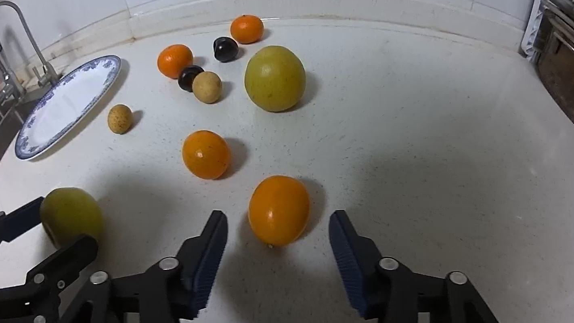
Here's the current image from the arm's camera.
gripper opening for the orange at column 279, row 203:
3.0 cm
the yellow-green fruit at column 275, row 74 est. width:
4.8 cm
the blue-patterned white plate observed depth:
27.8 cm
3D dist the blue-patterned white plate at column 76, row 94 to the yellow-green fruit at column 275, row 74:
32.2 cm
